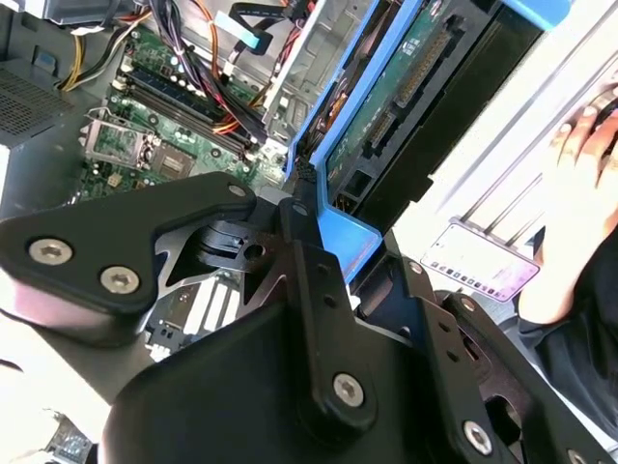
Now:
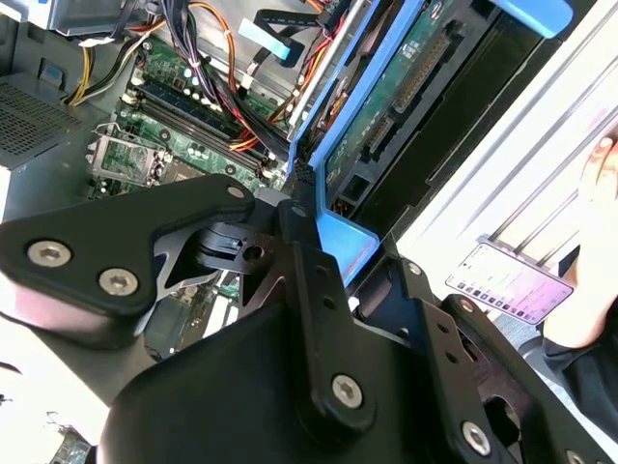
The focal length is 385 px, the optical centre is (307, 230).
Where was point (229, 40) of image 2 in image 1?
[212, 29]
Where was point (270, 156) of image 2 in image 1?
[252, 139]
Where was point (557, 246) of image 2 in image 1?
[524, 227]
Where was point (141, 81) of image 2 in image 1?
[130, 68]
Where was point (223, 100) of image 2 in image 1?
[207, 86]
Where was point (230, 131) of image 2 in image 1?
[213, 116]
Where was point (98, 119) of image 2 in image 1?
[90, 104]
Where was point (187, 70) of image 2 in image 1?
[174, 58]
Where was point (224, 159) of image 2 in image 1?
[209, 143]
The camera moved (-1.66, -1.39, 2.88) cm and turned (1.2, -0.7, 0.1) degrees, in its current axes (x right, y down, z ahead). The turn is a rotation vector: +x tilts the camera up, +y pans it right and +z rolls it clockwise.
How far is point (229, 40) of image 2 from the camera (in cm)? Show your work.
Match in image 1: (212, 29)
Lens distortion: small
With the camera's turn undone = (212, 29) rotated by (-1.2, 0.7, -0.1) degrees = (218, 40)
Parallax in x = 218 - 229 = -11 px
Pixels from centre = 218 - 307 = -89 px
Depth = (focal length * move right - pixels from centre * move ahead) / parallax = (385 * (-1.66) - (-89) * 2.88) / (-11) = (-639.1 - (-256.32)) / (-11) = -382.78 / (-11) = 34.8 cm
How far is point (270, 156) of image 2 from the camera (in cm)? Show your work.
Match in image 1: (252, 139)
Lens distortion: small
With the camera's turn undone = (252, 139) rotated by (-1.2, 0.7, -0.1) degrees = (257, 148)
Parallax in x = 257 - 270 = -13 px
Pixels from centre = 257 - 307 = -50 px
Depth = (focal length * move right - pixels from centre * move ahead) / parallax = (385 * (-1.66) - (-50) * 2.88) / (-13) = (-639.1 - (-144)) / (-13) = -495.1 / (-13) = 38.1 cm
